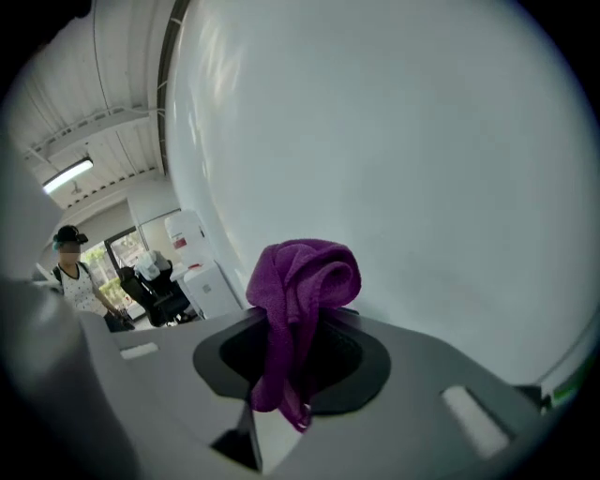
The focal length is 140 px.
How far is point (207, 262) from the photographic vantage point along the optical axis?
3.289ft

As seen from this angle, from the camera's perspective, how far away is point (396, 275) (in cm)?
15.3

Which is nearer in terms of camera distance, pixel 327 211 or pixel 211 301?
pixel 327 211

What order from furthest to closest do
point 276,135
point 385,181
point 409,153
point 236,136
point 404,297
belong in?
point 236,136, point 276,135, point 404,297, point 385,181, point 409,153

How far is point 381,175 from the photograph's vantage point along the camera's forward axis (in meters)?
0.12

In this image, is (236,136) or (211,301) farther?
(211,301)

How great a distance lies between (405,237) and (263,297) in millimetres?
148

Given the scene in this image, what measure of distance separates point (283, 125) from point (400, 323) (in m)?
0.34

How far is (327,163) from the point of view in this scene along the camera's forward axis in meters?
0.16

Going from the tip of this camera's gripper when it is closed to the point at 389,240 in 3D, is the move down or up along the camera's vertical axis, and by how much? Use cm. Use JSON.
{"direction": "up", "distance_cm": 5.1}

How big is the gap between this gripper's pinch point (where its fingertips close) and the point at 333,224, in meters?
0.12

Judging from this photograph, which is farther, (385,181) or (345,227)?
(345,227)

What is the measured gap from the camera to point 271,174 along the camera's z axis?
22.7 cm

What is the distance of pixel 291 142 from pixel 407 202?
0.536 feet

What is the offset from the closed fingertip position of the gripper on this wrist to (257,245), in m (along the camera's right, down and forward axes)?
(-0.112, -0.034, 0.277)

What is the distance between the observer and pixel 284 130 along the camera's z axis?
172mm

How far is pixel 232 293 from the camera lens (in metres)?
1.08

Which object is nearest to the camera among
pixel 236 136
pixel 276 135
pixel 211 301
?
pixel 276 135

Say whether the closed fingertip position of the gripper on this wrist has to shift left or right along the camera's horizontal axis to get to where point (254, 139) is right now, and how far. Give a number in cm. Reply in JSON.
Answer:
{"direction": "left", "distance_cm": 7.5}

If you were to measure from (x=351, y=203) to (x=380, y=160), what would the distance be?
57mm

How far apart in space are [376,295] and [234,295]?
1.21 metres

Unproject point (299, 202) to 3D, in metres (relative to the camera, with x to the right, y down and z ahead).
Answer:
(-0.001, -0.054, 0.213)

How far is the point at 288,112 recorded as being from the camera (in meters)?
0.15

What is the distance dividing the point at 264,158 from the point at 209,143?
0.30 meters

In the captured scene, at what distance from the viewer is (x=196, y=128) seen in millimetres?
383

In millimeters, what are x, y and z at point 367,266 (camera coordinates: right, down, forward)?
(90, 38, 178)

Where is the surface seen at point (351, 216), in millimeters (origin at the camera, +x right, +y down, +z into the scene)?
(62, -27, 166)
